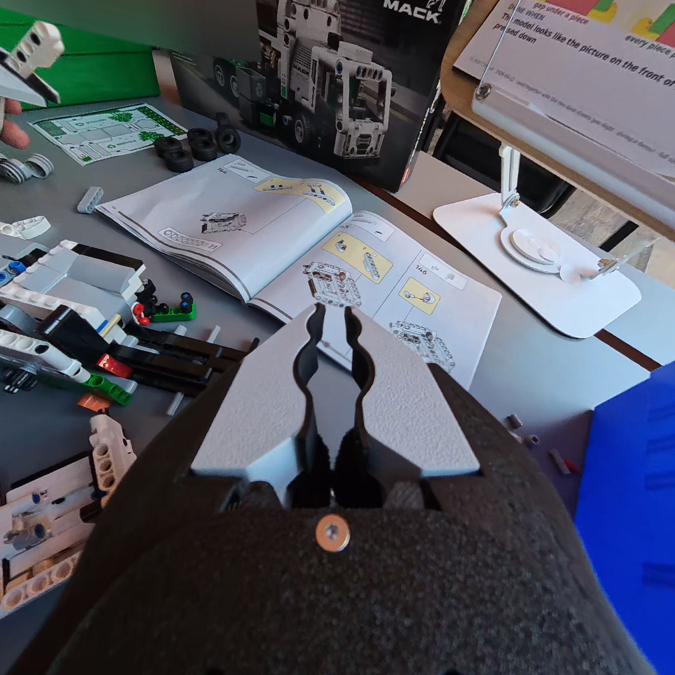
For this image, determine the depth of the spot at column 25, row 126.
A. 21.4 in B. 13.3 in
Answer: B
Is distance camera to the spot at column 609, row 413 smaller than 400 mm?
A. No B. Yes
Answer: B
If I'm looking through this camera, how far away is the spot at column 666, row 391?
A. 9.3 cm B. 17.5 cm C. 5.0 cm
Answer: B
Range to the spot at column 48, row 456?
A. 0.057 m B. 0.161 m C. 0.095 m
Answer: B
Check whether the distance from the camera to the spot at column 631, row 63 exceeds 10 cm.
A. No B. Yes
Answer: B
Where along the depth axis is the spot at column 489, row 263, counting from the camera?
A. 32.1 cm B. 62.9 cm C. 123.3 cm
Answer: A
